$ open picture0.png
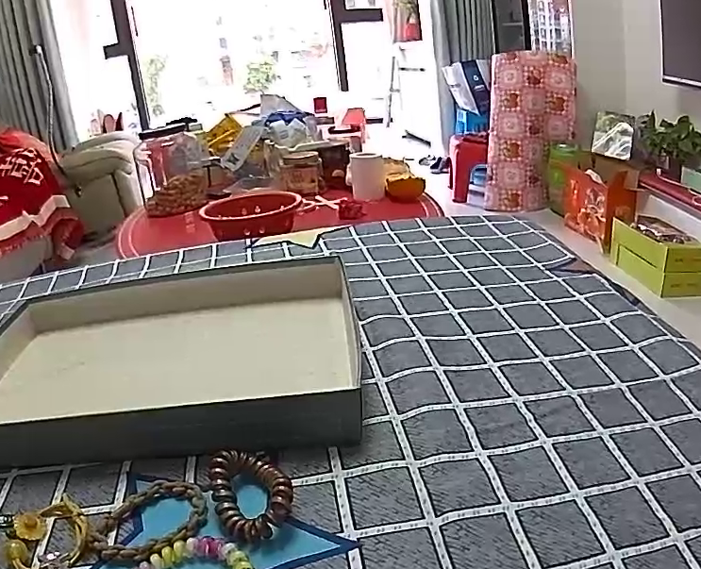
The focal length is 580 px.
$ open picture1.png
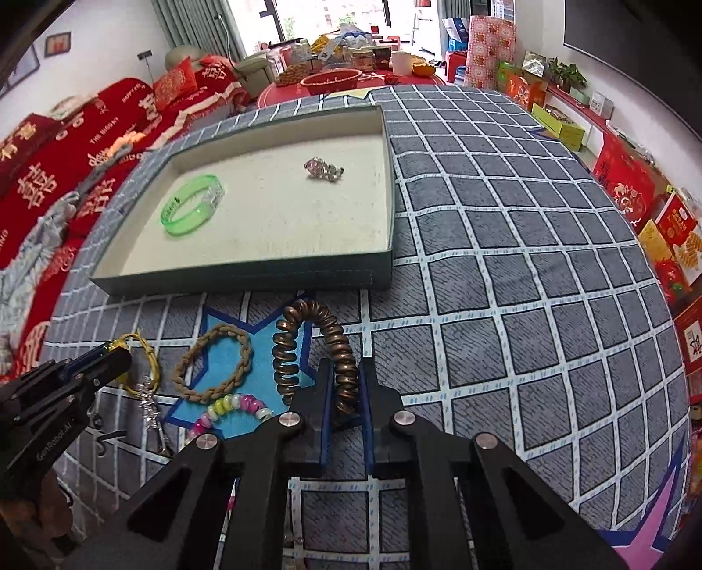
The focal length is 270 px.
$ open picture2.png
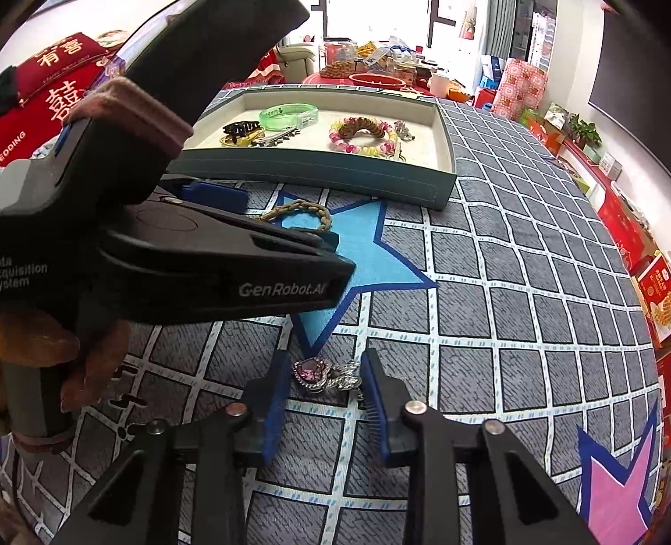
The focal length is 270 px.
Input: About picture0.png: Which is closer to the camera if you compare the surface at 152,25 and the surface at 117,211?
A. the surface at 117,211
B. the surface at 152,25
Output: A.
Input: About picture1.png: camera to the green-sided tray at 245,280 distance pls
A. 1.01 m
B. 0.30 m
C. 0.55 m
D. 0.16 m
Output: D.
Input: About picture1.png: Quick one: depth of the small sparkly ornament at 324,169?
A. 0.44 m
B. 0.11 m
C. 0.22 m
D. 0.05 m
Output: C.
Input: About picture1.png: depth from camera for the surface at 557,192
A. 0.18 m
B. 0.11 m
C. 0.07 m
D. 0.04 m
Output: A.
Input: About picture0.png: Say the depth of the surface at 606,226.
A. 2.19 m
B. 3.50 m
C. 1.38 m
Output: A.
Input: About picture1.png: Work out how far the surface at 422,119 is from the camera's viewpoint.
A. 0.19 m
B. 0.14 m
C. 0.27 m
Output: C.
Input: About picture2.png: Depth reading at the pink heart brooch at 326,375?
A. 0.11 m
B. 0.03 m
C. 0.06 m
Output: A.
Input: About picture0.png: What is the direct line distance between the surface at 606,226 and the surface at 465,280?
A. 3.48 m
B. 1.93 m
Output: B.
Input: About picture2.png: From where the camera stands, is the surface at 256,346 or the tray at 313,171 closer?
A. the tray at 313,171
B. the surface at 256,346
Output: B.
